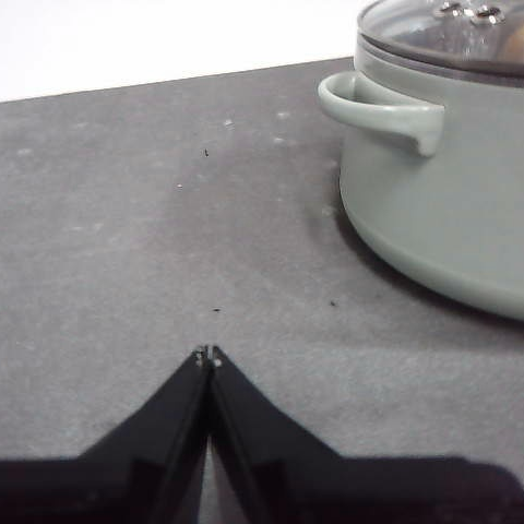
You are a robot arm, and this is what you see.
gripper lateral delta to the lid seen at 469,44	18.4 cm right.
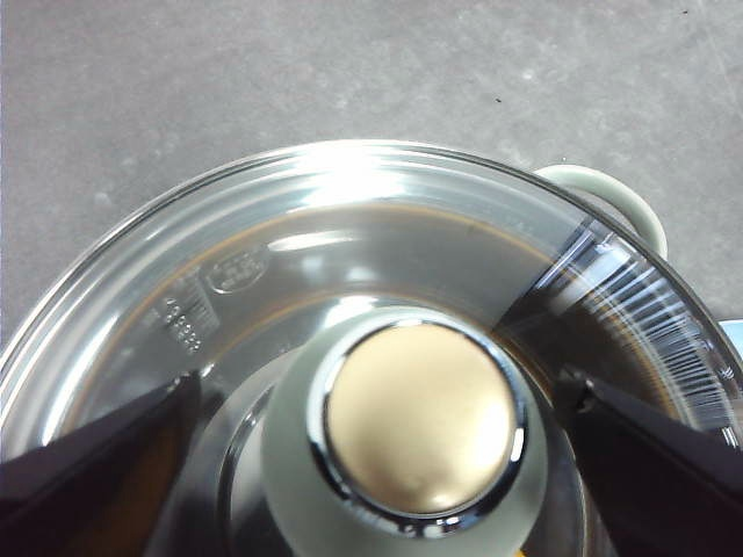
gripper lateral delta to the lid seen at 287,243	3.8 cm left.
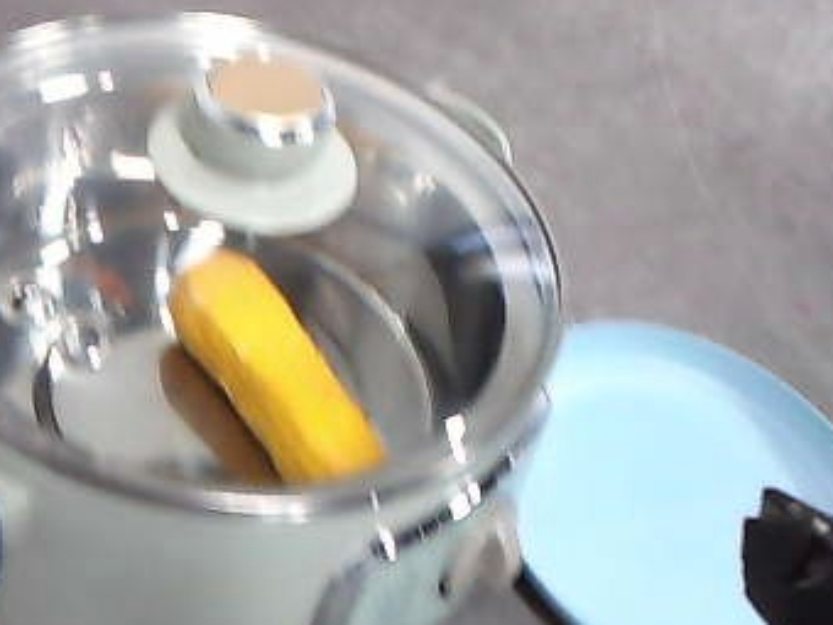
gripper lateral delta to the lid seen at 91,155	11.5 cm left.
